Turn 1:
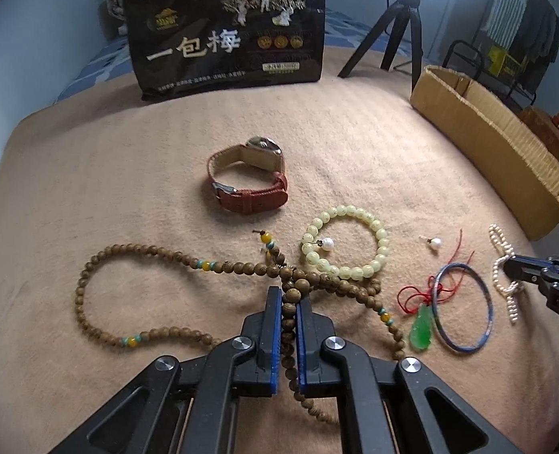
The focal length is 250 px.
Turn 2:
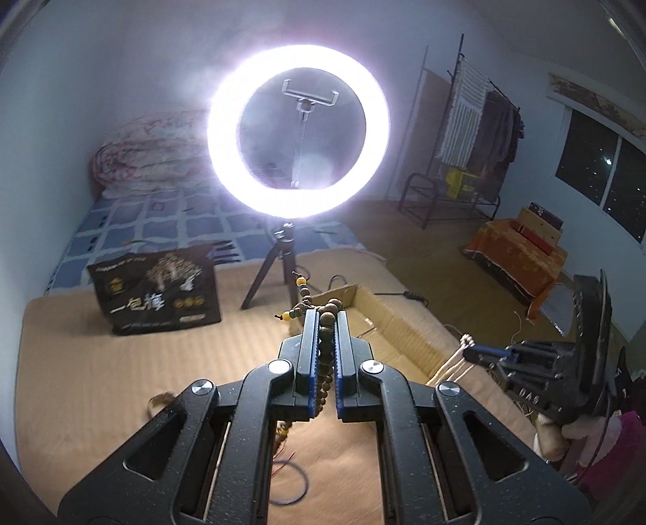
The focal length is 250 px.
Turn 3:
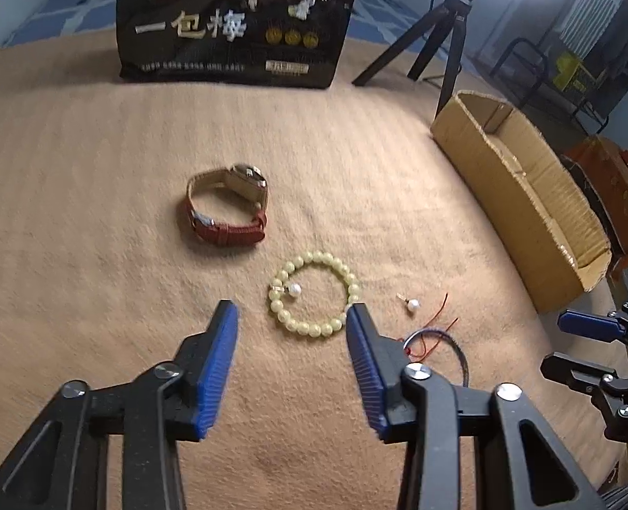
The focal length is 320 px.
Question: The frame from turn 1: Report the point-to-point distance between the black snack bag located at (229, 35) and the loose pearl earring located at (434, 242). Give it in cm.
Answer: Approximately 30.4cm

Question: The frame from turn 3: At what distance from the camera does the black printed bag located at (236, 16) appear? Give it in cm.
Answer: Approximately 24.1cm

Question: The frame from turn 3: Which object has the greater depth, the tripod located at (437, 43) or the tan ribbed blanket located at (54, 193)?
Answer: The tripod

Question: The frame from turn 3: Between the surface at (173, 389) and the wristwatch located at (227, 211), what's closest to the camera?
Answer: The surface at (173, 389)

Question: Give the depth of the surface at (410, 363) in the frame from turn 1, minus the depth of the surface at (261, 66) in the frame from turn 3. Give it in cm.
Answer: -22.5cm

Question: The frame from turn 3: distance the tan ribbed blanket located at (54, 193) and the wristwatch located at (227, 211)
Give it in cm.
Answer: Approximately 14.1cm

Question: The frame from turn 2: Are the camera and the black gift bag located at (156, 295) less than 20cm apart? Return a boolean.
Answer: False

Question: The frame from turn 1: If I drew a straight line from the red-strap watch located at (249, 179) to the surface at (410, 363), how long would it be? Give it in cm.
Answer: Approximately 16.4cm

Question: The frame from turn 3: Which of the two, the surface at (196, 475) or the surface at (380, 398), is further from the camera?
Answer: The surface at (196, 475)

